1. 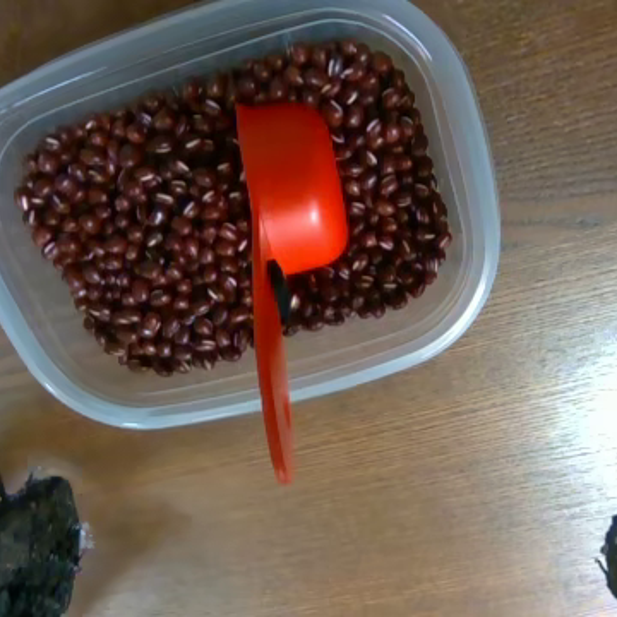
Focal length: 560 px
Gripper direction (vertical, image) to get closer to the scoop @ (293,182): up.
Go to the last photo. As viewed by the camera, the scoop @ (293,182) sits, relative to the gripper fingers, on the left.
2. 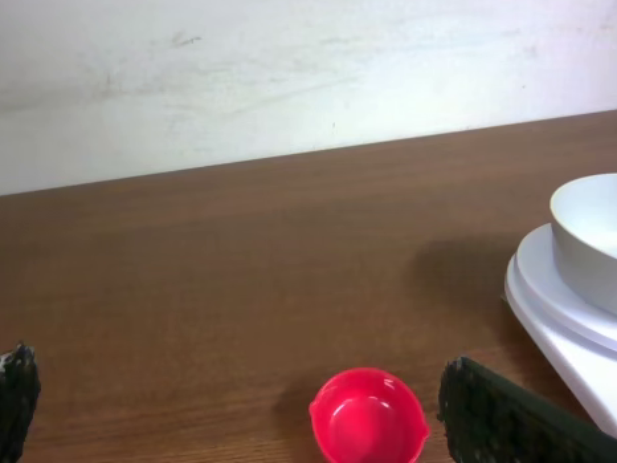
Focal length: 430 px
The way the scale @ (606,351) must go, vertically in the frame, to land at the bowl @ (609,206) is up.
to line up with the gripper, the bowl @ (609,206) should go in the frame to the left.
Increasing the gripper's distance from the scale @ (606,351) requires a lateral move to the left.
